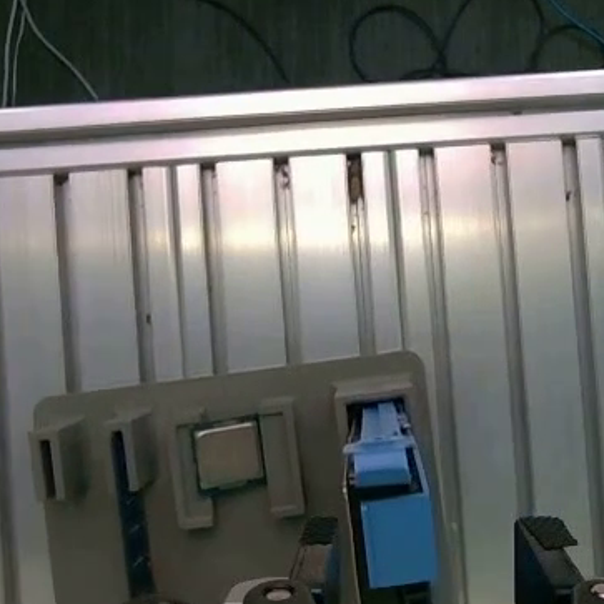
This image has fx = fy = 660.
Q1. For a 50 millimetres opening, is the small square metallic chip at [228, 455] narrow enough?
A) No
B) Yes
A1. B)

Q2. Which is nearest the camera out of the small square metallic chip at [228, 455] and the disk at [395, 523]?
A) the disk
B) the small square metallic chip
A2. A)

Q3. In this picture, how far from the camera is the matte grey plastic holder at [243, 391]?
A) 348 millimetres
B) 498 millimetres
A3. A)

